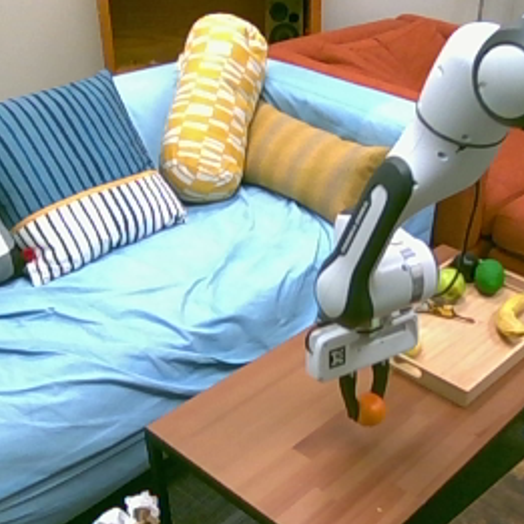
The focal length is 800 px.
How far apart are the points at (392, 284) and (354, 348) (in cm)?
19.0
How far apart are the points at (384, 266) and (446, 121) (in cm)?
22.3
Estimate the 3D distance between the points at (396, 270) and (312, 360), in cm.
21.7
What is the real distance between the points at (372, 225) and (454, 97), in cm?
18.3
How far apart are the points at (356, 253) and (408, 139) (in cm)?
15.7
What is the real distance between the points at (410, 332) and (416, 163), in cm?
39.5
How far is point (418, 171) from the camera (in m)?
0.938
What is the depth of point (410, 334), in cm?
128.0
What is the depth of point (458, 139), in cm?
91.0
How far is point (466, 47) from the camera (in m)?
0.865
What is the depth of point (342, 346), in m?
1.215
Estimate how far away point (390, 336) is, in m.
1.259
